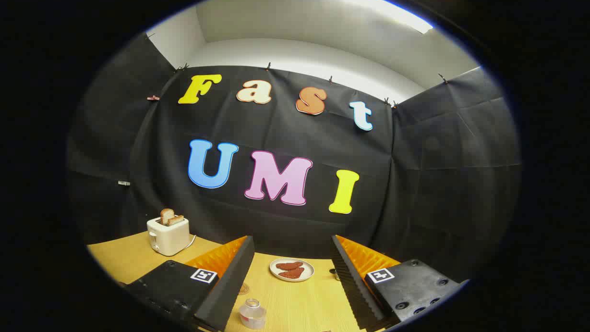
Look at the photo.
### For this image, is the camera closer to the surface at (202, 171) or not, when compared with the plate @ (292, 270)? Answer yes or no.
no

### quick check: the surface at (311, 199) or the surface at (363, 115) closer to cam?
The nearer to the camera, of the surface at (311, 199) and the surface at (363, 115), is the surface at (311, 199).

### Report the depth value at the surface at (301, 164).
The range from the camera to the surface at (301, 164) is 87.9 cm.

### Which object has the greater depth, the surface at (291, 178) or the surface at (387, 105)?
Between the surface at (291, 178) and the surface at (387, 105), the object deeper in the scene is the surface at (387, 105).

